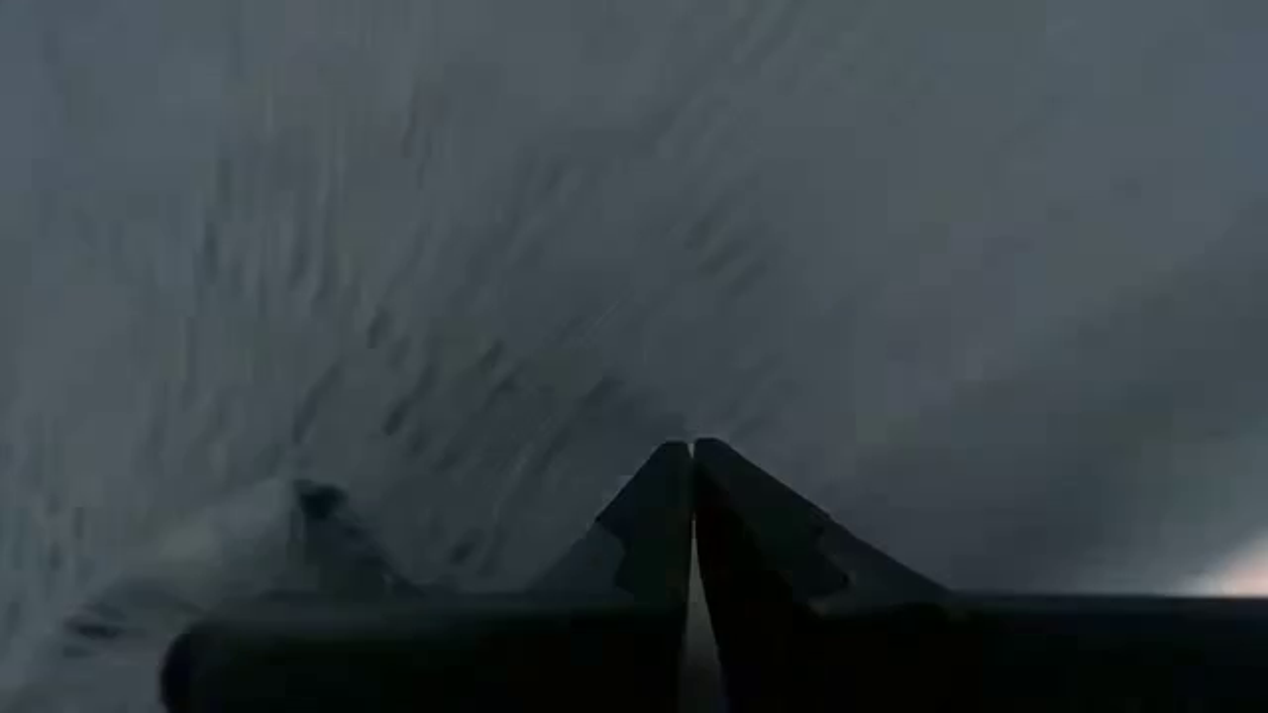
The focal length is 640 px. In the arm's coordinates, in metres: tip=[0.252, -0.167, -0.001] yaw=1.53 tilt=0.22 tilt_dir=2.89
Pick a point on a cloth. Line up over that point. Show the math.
Cloth: pixel (593, 236)
Going straight down, the gripper lands at: (692, 461)
Offset right in the image ≈ -0.018 m
Offset up in the image ≈ 0.041 m
Image right, in the arm's axes = (cos(yaw), sin(yaw)) = (cos(1.53), sin(1.53)) = (0.041, 0.999)
Image up, in the arm's axes = (-sin(yaw), cos(yaw)) = (-0.999, 0.041)
Move = offset right × image right + offset up × image up = -0.018 × (0.041, 0.999) + 0.041 × (-0.999, 0.041) = (-0.042, -0.016) m
Goal = tip + move = (0.252, -0.167) + (-0.042, -0.016) = (0.210, -0.183) m
Length of the move = √((-0.042)² + (-0.016)²) = 0.045 m
Lined up to begin with (within 0.02 m)? 0.045 ≥ 0.02, so no
